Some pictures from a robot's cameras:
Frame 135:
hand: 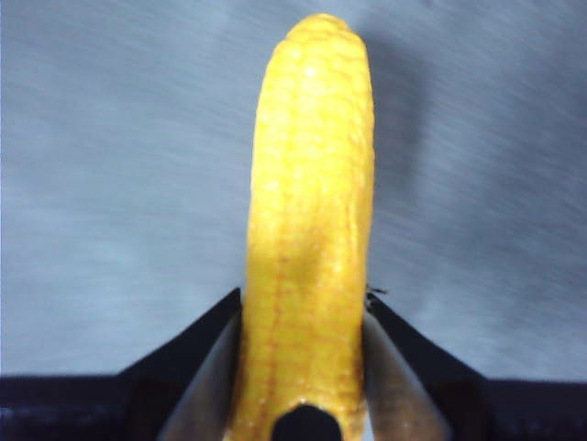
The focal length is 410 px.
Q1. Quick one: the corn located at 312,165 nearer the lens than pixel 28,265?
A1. Yes.

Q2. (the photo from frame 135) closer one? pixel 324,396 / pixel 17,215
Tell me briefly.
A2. pixel 324,396

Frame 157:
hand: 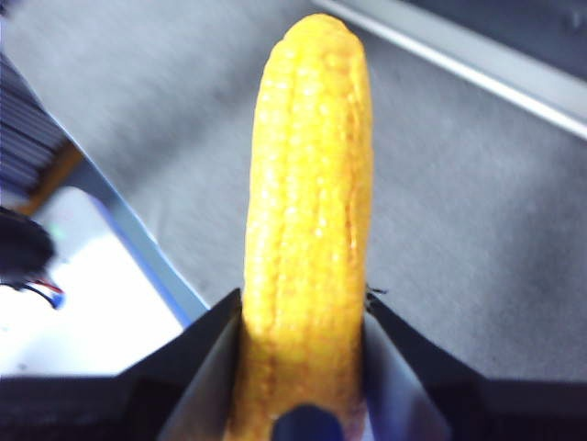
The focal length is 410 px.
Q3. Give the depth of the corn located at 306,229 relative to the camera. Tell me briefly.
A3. 10.2 centimetres or so.

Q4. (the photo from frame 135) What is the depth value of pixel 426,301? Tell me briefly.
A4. I'd say 16.1 centimetres.

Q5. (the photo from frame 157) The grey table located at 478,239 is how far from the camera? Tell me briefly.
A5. About 29.3 centimetres from the camera.

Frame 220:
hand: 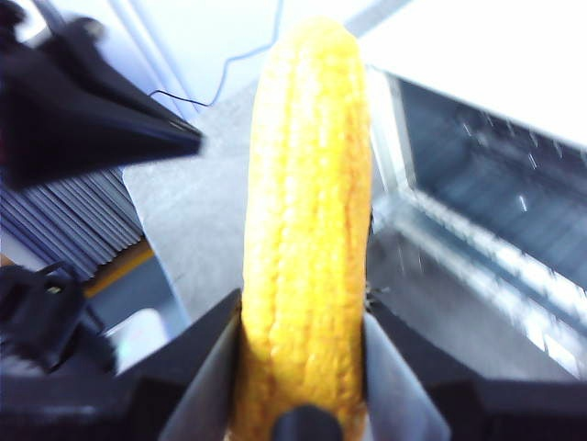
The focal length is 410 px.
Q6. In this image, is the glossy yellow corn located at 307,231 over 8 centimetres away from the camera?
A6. Yes.

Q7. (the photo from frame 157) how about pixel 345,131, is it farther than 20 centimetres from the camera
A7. No.

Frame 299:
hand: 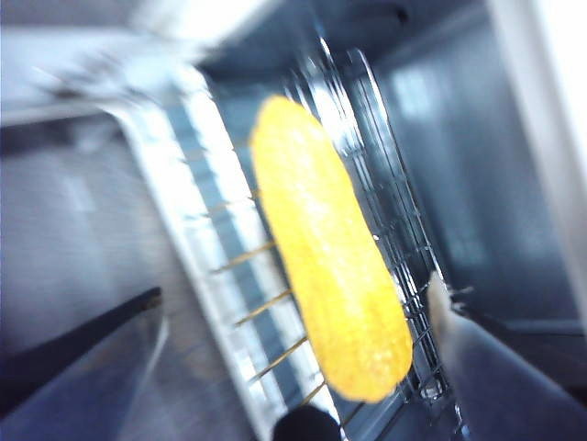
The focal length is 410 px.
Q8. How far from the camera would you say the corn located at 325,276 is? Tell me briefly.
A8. 17.4 centimetres.

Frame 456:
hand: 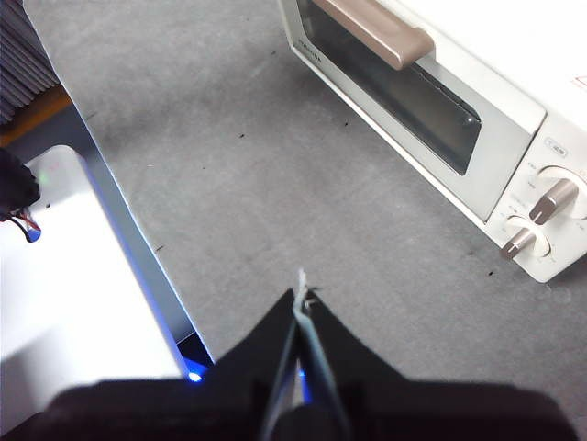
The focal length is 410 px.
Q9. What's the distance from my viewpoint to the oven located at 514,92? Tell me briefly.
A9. It's about 21.9 centimetres away.

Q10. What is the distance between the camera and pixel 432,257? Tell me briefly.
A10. Pixel 432,257 sits about 38.9 centimetres away.

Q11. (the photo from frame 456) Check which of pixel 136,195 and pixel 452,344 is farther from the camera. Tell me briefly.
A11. It would be pixel 136,195.

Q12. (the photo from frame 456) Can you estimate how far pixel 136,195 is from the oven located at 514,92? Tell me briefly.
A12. 39.2 centimetres or so.

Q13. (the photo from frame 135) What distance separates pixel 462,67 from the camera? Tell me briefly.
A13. Around 15.7 centimetres.

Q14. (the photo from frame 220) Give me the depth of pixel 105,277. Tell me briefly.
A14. I'd estimate 166.2 centimetres.

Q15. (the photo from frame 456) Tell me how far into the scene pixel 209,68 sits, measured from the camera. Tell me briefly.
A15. Its depth is about 52.5 centimetres.

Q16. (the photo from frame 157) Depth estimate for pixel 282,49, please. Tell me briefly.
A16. It's 11.1 centimetres away.

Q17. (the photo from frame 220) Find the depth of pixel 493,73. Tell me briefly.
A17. About 25.7 centimetres from the camera.

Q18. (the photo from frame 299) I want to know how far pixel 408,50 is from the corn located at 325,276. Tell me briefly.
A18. Around 21.5 centimetres, point to point.

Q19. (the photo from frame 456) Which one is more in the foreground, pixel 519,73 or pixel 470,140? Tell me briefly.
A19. Pixel 519,73 is nearer the lens.

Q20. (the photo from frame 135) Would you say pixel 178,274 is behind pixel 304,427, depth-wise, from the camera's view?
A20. Yes.

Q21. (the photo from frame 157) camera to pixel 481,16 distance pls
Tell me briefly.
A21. It's 25.5 centimetres away.

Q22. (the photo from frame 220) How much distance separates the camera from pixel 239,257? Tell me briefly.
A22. The depth is 50.0 centimetres.

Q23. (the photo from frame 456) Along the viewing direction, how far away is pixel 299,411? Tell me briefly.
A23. 7.8 centimetres from the camera.

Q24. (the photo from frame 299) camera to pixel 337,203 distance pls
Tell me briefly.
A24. 17.7 centimetres from the camera.

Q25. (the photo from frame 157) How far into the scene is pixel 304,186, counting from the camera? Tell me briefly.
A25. Approximately 10.3 centimetres.

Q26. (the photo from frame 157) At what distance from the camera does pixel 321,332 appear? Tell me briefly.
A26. That's 10.1 centimetres.

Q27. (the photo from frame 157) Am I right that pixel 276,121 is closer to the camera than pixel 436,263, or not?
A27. Yes.

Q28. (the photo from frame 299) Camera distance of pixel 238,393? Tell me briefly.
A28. Somewhere near 23.2 centimetres.

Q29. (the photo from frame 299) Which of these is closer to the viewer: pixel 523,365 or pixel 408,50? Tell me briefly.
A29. Pixel 523,365.

